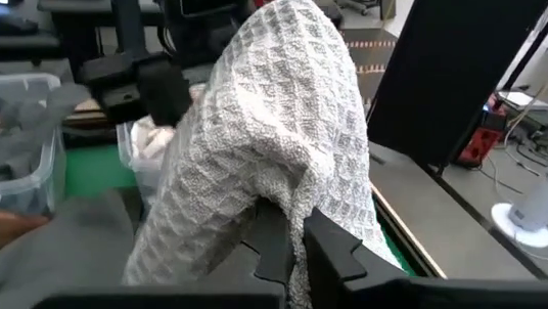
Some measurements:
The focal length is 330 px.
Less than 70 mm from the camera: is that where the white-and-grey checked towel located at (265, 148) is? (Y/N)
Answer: N
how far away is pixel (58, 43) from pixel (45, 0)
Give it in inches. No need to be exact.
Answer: about 4 in
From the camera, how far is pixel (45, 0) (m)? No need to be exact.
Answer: about 0.75 m
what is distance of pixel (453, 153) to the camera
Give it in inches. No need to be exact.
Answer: about 81 in
